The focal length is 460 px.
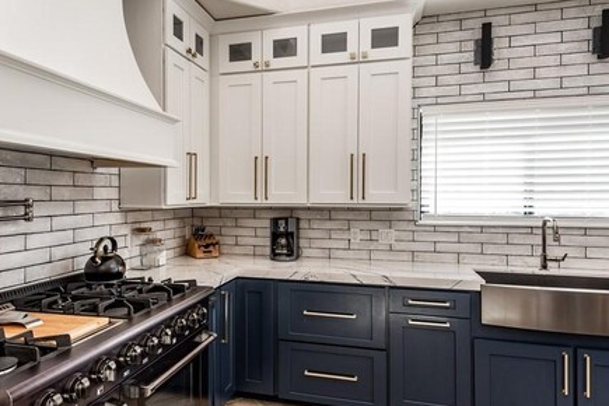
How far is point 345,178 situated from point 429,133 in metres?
0.75

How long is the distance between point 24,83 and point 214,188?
1961 millimetres

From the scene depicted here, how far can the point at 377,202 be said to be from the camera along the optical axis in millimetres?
3069

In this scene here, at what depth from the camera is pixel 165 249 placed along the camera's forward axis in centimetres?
316

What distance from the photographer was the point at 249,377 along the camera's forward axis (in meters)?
2.91

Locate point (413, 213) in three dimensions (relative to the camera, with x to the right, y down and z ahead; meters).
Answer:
(0.78, 0.08, 3.34)

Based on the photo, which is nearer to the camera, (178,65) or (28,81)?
(28,81)

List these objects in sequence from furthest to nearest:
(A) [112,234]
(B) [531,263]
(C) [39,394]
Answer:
(B) [531,263]
(A) [112,234]
(C) [39,394]

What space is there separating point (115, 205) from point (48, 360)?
155 centimetres

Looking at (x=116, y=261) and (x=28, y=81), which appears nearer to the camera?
(x=28, y=81)

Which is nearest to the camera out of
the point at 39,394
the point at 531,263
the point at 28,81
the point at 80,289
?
the point at 39,394

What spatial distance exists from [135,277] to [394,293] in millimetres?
1500

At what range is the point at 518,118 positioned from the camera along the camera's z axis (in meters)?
3.21

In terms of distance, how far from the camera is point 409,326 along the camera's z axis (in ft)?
8.89

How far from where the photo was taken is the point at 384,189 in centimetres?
306

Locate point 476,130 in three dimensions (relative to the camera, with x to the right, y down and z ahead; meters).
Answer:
(1.20, -0.50, 3.28)

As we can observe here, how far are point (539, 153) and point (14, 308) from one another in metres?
3.18

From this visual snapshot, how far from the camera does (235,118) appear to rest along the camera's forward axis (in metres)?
3.28

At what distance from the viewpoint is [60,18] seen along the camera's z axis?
1.64 meters

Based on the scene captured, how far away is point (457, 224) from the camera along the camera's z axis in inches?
127

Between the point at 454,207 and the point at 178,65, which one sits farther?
the point at 454,207

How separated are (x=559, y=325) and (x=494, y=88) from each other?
5.28 ft

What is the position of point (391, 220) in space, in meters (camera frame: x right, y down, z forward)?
(0.62, 0.13, 3.36)
